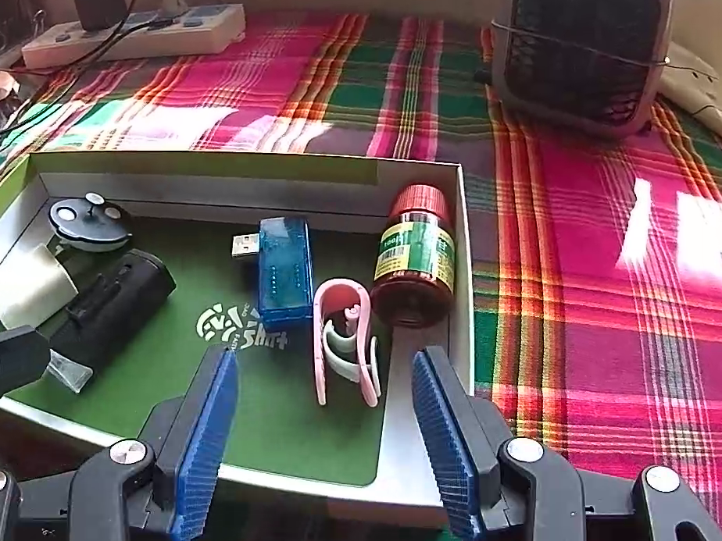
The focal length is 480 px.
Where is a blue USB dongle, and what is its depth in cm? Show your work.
Pixel: (286, 283)
Opposite edges: (258, 274), (312, 274)
Size in the image = 312 - 258 = 54 px
Real size: about 2.2 cm
Depth = focal length * real size / size in the image = 480 * 2.2 / 54 = 19.6 cm
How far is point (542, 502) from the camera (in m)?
0.063
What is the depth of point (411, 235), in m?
0.185
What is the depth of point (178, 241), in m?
0.235
